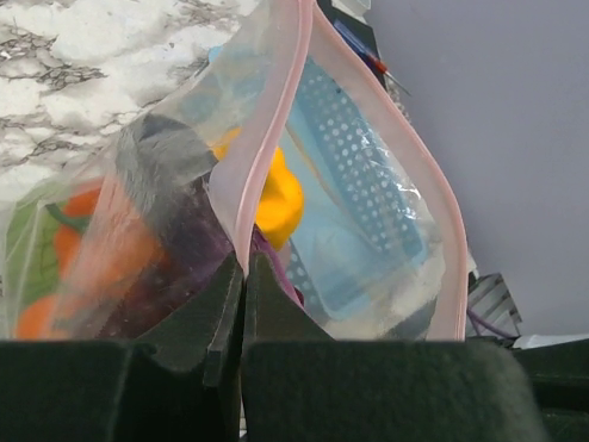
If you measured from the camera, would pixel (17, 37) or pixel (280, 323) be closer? Pixel (280, 323).
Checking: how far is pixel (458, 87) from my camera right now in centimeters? Roughly 81.2 cm.
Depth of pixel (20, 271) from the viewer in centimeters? Roughly 33.6 cm.
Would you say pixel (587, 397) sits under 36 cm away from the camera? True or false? True.
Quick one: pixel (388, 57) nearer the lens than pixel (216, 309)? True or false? False.
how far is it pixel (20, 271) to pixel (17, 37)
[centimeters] Roughly 22.6 cm.
